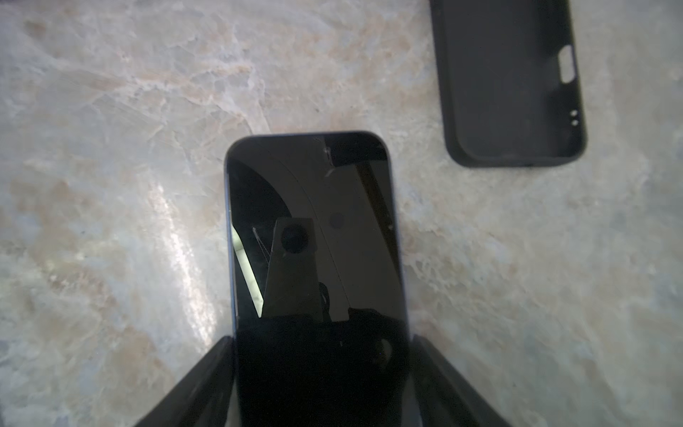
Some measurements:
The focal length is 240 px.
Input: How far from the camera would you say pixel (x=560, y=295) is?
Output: Its depth is about 120 mm.
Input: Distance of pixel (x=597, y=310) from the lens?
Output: 122 mm.
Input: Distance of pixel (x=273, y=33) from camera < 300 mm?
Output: Yes.
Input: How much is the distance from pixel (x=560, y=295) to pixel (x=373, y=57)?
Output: They're about 148 mm apart.
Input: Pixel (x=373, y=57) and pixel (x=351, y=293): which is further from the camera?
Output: Pixel (x=373, y=57) lies farther out.
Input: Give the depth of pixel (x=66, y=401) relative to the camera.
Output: Estimated at 90 mm.
